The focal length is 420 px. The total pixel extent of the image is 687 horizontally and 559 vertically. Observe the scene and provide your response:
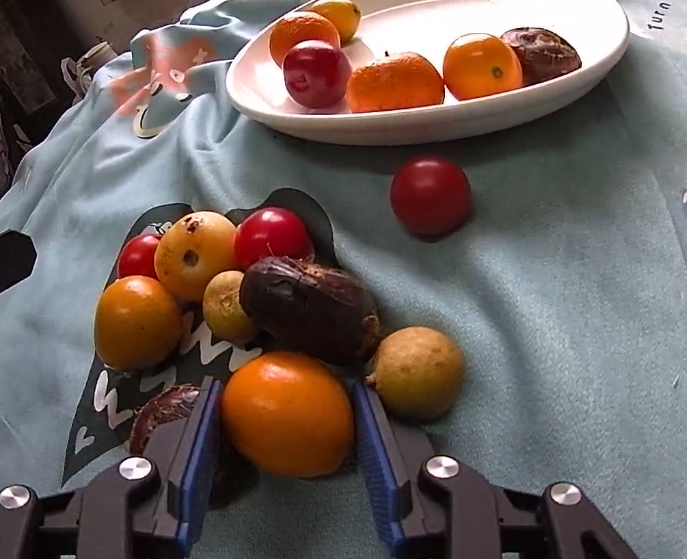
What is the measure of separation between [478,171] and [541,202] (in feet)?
0.101

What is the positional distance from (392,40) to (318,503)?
0.926 ft

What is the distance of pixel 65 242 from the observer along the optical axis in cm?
25.8

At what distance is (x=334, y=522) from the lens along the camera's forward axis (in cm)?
10.8

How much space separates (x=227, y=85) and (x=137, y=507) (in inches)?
8.97

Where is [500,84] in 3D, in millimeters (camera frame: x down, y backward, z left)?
(-80, -154, -68)

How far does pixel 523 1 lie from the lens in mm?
243

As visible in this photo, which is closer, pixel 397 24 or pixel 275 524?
pixel 275 524

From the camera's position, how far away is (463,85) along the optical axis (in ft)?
0.532

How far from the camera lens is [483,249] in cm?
14.0

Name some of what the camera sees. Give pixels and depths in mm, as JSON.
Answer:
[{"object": "dark wrinkled fruit", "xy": [305, 310], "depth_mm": 117}, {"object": "orange fruit", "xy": [290, 412], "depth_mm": 103}]

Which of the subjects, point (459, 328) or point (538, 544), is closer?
point (538, 544)

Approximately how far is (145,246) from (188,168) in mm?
58

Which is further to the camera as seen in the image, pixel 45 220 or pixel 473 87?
pixel 45 220

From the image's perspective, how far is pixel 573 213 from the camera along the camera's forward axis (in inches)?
5.47

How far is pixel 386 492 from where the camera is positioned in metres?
0.075

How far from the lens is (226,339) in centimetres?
15.0

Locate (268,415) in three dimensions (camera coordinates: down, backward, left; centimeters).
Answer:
(3.5, -10.3, 1.9)
